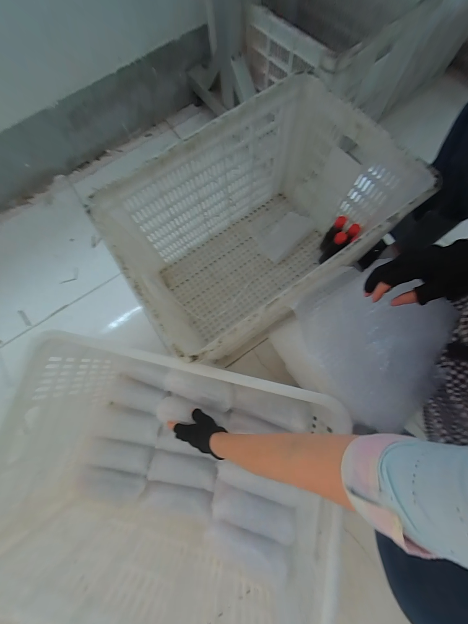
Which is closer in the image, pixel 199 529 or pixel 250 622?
pixel 250 622

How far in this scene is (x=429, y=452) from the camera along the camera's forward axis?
18.8 centimetres

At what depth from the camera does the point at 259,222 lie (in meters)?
0.816

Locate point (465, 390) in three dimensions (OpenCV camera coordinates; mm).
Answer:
(382, 130, 363)

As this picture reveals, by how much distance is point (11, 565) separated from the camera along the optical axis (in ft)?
1.278

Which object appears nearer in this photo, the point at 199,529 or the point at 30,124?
the point at 199,529

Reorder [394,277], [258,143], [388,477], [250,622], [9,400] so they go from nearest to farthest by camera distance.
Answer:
1. [388,477]
2. [394,277]
3. [250,622]
4. [258,143]
5. [9,400]

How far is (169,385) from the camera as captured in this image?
1.851 ft

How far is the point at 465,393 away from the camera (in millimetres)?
358

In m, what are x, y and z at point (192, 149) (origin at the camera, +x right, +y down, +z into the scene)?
(-0.094, -0.371, 0.503)

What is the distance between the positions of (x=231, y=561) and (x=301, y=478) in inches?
14.40

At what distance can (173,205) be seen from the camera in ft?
1.971

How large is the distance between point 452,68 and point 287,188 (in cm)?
72.5

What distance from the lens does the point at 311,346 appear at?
1.299ft

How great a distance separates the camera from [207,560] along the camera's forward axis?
0.466 m

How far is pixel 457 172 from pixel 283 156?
440 millimetres

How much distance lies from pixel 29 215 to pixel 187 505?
3.785 ft

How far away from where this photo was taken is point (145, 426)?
62.0 cm

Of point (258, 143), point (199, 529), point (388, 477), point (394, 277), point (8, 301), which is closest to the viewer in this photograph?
point (388, 477)

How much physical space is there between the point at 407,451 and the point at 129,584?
1.812ft

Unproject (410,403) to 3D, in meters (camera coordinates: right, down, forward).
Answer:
(0.295, 0.153, 0.368)

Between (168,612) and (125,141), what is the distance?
1.407 m
